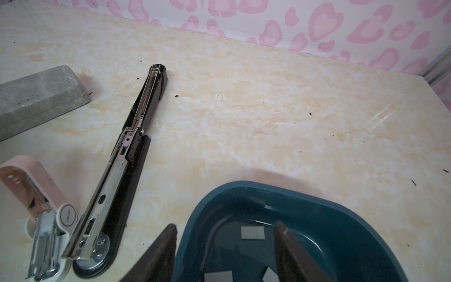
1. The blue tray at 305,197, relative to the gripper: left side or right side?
Right, as far as I can tell.
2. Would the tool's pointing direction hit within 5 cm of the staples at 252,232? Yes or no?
no
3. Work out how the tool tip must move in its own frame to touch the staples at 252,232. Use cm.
Measured from the fingertips in gripper coordinates, the staples at 252,232 lies 3.4 cm right, 7.8 cm down and 5.3 cm forward.
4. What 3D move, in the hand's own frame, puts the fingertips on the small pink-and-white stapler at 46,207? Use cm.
It's 17.6 cm left, 3.9 cm down and 5.3 cm forward in the gripper's frame.
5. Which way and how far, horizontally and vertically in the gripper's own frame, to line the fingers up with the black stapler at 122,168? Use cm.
The sideways and vertical offset from the gripper's axis to the black stapler at 122,168 is 11.5 cm left and 2.1 cm down.
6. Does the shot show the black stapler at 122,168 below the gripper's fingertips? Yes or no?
No.
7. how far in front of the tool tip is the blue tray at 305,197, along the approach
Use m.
0.041 m ahead.
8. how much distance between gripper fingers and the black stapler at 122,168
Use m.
It's 0.147 m.
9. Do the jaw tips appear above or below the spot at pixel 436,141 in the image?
The jaw tips appear below the spot at pixel 436,141 in the image.
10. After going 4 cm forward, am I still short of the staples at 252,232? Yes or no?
yes
